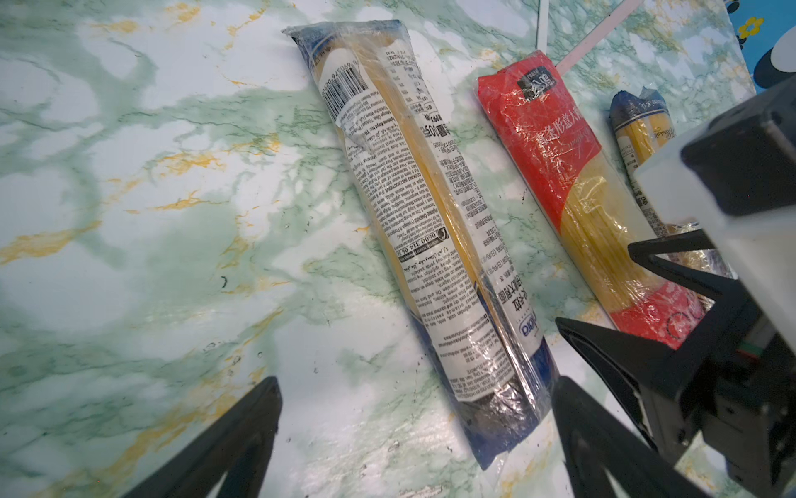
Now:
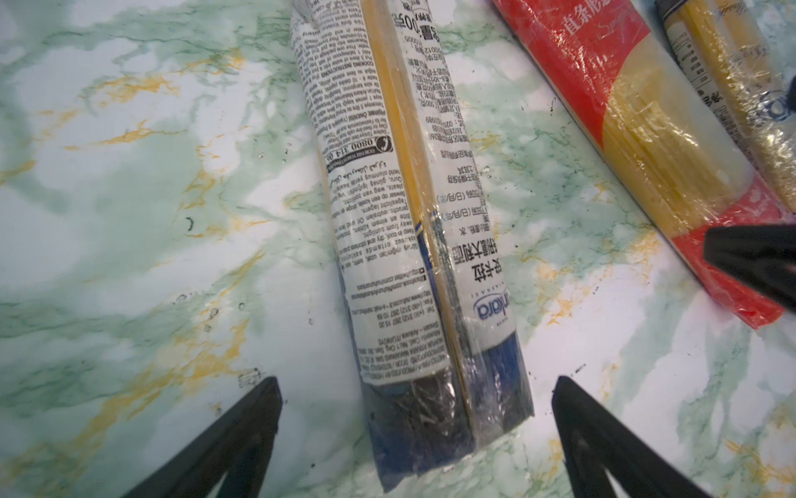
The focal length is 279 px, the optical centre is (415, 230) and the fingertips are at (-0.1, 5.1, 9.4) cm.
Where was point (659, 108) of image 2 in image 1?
[603, 210]
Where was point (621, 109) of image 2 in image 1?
[575, 208]
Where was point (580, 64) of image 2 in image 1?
[546, 169]
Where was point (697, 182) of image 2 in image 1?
[629, 271]
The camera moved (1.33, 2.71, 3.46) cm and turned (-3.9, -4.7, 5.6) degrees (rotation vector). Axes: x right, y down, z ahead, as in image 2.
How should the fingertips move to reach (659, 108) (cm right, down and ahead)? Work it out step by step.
Match in image 1: (603, 210)
Lens distortion: small, but non-square pixels can throw off triangulation
Depth by eye ≈ 17.5 cm
Right of the camera ≈ 15.3 cm
Down from the camera ≈ -7.1 cm
Offset = (right, down, depth) − fingertips = (15.3, -7.1, 17.5) − (-0.1, 5.1, 9.4) = (15.4, -12.2, 8.1) cm
Would the fingertips close on that exact spot? no
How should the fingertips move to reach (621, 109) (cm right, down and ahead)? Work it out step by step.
Match in image 1: (575, 208)
Lens distortion: small, but non-square pixels can throw off triangulation
Depth by eye ≈ 17.6 cm
Right of the camera ≈ 13.0 cm
Down from the camera ≈ -7.1 cm
Offset = (right, down, depth) − fingertips = (13.0, -7.1, 17.6) − (-0.1, 5.1, 9.4) = (13.1, -12.2, 8.2) cm
Would the fingertips close on that exact spot? no
